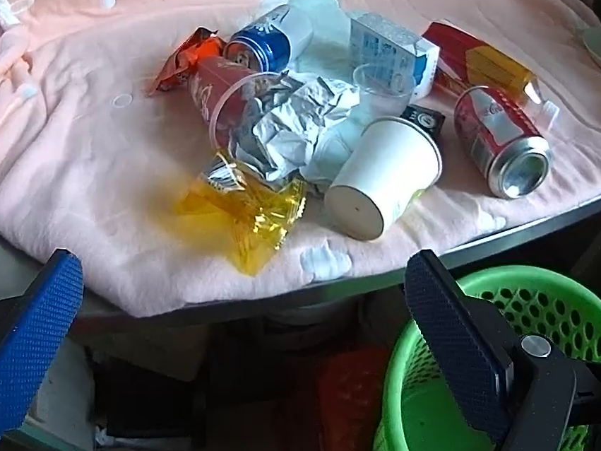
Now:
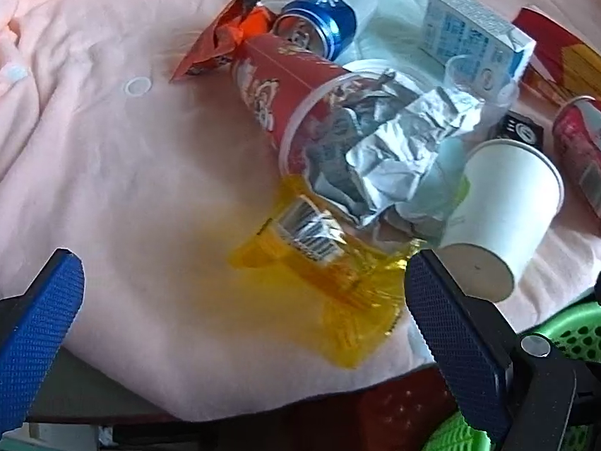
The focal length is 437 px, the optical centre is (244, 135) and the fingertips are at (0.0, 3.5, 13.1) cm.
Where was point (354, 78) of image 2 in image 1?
[259, 76]
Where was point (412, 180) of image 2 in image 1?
[305, 147]
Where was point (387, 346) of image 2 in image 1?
[279, 261]
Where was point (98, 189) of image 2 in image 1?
[87, 168]
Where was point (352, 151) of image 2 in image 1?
[257, 126]
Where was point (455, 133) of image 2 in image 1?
[336, 113]
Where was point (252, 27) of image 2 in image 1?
[205, 51]
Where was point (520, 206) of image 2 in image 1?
[393, 163]
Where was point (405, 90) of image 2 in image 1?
[295, 81]
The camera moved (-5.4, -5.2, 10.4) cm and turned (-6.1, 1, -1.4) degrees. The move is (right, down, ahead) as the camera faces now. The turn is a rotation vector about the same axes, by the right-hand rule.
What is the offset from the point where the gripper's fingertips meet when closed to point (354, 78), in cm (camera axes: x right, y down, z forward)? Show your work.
In image 1: (259, 76)
Lens distortion: small
Corrected for the turn = (259, 76) rotated by (6.1, -1, 1.4) degrees = (254, 28)
Disparity in x = 254 - 354 = -100 px
Pixels from centre = 254 - 244 = 10 px
Depth = (focal length × move right - pixels from centre × move ahead) / disparity = (437 × (-5.4) - 10 × 10.4) / (-100) = (-2359.8 - 104) / (-100) = -2463.8 / (-100) = 24.6 cm
Right of the camera ≈ 6.4 cm
Down from the camera ≈ -3.3 cm
Offset = (right, down, depth) - fingertips = (6.4, -3.3, 24.6) - (0.0, 3.5, 13.1) = (6.4, -6.8, 11.5) cm
Between the fingers? no
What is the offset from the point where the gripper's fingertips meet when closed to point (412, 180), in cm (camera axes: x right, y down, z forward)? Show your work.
In image 1: (305, 147)
Lens distortion: too large to triangulate
Depth by eye ≈ 23.9 cm
Right of the camera ≈ 9.7 cm
Down from the camera ≈ 2.6 cm
Offset = (right, down, depth) - fingertips = (9.7, 2.6, 23.9) - (0.0, 3.5, 13.1) = (9.7, -0.9, 10.8) cm
Between the fingers? no
